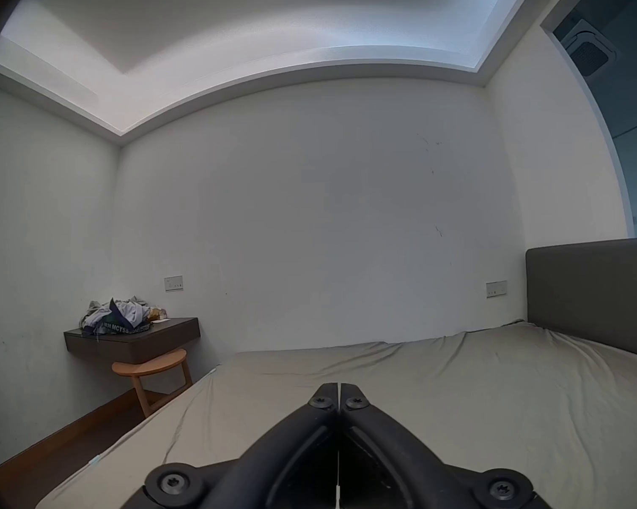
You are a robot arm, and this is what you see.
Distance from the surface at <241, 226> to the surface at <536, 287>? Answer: 195 cm
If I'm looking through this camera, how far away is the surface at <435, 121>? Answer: 140 cm
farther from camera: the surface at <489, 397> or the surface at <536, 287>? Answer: the surface at <536, 287>
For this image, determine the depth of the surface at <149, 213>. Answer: 162 cm
